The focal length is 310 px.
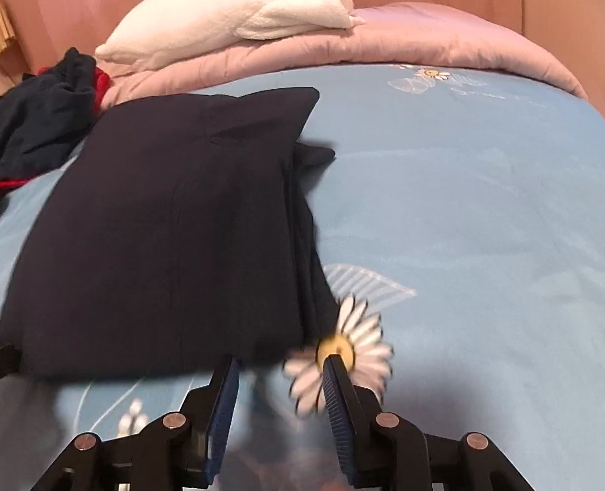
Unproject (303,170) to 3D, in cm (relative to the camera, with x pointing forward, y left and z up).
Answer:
(22.3, -0.1, 5.5)

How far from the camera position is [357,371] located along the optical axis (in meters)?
0.12

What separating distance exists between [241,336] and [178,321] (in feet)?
0.11

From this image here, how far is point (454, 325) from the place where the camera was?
13.0cm

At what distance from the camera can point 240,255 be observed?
0.14 meters

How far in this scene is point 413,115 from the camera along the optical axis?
0.27 m

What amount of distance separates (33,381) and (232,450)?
0.513ft

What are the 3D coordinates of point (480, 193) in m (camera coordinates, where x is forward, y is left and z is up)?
(0.184, -0.122, 0.039)

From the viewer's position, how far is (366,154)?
225mm

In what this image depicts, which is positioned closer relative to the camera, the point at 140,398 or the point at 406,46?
the point at 140,398

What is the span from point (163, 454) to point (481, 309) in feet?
0.48

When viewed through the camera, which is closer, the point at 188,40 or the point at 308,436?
the point at 308,436

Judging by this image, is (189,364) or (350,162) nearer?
(189,364)

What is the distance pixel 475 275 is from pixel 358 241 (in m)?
0.07

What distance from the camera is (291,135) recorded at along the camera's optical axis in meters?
0.18

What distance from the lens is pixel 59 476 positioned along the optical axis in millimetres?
39

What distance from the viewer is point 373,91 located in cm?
31.7
